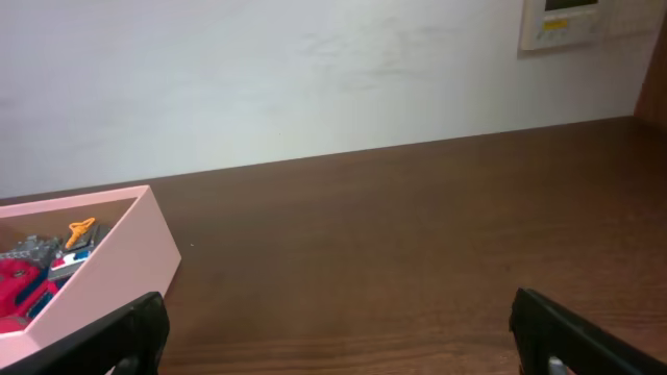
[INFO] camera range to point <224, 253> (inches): 16.1
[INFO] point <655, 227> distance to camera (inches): 13.9
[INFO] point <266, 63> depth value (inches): 21.7
